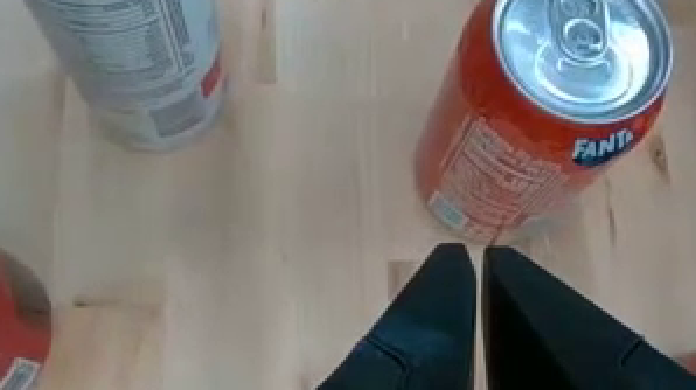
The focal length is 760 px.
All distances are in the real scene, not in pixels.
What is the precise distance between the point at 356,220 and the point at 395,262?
24 millimetres

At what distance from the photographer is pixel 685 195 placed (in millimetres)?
330

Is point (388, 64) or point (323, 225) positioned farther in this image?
point (388, 64)

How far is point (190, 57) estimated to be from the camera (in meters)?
0.26

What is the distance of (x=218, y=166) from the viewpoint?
32.0cm

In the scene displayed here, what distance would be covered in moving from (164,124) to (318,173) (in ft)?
0.22

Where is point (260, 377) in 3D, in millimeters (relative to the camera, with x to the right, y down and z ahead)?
(-33, 69, 297)

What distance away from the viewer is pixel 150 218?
12.29 inches

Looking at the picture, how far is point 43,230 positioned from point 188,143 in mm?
64

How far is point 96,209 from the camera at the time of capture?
1.024ft

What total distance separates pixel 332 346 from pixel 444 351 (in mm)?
233

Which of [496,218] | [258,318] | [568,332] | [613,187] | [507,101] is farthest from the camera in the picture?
[613,187]

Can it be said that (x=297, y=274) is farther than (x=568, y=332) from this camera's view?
Yes

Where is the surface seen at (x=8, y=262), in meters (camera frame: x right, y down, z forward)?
(-0.111, 0.022, 0.262)

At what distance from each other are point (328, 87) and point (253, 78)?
0.03 meters

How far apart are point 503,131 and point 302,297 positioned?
0.12 metres

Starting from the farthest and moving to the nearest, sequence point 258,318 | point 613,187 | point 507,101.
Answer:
point 613,187
point 258,318
point 507,101

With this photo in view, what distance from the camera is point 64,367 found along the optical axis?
0.964ft

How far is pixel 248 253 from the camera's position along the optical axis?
310 mm

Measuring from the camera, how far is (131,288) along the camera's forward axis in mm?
304

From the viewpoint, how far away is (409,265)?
1.027 feet

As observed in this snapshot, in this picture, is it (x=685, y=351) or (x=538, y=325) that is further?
(x=685, y=351)

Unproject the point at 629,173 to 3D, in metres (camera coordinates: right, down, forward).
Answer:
(0.127, -0.009, 0.331)
